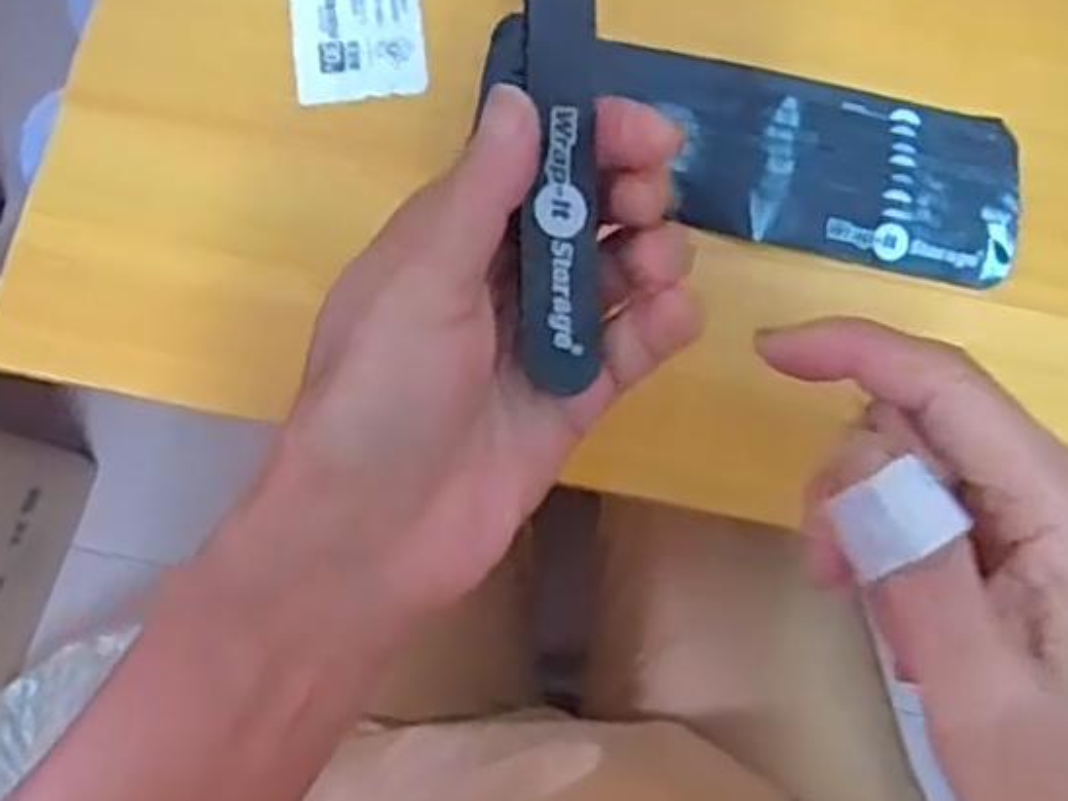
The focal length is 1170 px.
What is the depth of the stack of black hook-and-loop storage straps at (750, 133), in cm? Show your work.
Endpoints: (481, 95), (1020, 213)
Physical size ≈ 21.0 cm
Apparent size = √((1020 − 481)² + (213 − 95)²) = 552 px
Depth = focal length × physical size ÷ apparent size = 1170 × 21.0 ÷ 552 = 44.5 cm
